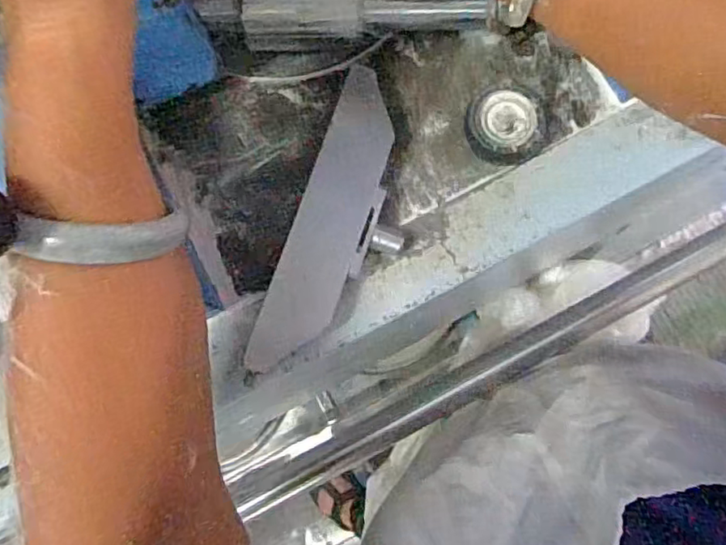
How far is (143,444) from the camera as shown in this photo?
0.247m

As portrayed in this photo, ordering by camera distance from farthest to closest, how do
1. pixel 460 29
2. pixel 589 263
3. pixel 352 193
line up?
pixel 589 263 > pixel 460 29 > pixel 352 193

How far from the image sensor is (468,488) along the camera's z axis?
0.312 meters

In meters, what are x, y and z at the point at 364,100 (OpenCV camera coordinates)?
(0.002, -0.105, 0.365)

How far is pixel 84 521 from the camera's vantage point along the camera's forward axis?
23.7 centimetres

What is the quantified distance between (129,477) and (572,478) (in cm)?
20.4

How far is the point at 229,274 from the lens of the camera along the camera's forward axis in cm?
38.2

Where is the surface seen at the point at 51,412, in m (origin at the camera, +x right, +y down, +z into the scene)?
(-0.114, 0.051, 0.232)

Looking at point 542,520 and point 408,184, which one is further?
point 408,184

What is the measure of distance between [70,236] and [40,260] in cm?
1.3

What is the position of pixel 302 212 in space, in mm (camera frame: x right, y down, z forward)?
(-34, -35, 351)

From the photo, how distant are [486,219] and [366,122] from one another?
0.095 m

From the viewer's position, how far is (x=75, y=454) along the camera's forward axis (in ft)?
0.773

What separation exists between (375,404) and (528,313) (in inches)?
6.89

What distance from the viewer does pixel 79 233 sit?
229 millimetres

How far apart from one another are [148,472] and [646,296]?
352mm

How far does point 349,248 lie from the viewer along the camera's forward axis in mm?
352

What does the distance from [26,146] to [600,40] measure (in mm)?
237

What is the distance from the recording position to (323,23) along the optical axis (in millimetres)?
361

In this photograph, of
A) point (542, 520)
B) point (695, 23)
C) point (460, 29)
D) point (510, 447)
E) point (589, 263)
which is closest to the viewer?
point (695, 23)

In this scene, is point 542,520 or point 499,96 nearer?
point 542,520

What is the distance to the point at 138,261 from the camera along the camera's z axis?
0.243 metres

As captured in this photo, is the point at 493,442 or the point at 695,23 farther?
the point at 493,442
